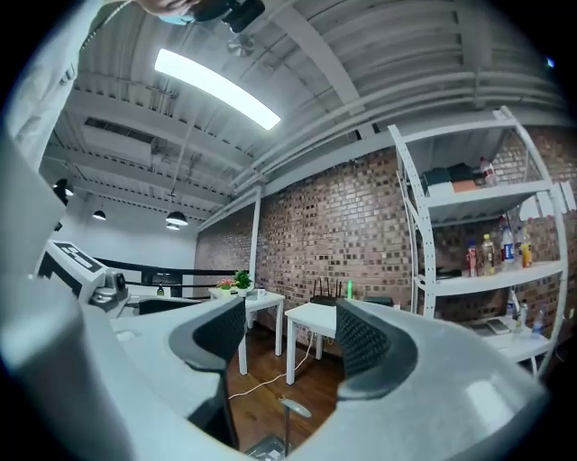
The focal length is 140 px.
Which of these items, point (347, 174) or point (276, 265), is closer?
point (347, 174)

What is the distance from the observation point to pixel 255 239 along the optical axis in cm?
227.6

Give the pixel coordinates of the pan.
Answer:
(264,448)

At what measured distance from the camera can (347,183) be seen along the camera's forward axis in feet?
4.84

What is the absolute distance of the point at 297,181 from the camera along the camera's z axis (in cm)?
201.4

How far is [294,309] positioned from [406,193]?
1.43 m

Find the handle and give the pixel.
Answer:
(295, 408)

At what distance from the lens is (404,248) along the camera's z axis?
0.99m

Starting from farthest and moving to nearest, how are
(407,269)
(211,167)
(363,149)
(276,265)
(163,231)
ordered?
(163,231) → (211,167) → (276,265) → (363,149) → (407,269)

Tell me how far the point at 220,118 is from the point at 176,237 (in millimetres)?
5356

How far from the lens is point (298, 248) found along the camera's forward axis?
1.78 metres

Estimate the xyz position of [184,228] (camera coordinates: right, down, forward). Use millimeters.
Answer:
(-4543, -118, 5023)

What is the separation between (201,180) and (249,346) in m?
3.39

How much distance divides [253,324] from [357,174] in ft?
8.92

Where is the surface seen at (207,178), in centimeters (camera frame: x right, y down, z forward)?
(-186.8, -119.1, 272.2)

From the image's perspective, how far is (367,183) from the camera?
1317mm

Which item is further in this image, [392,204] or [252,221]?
[252,221]

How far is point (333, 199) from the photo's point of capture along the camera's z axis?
1569mm

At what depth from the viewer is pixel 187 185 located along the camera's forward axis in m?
2.82
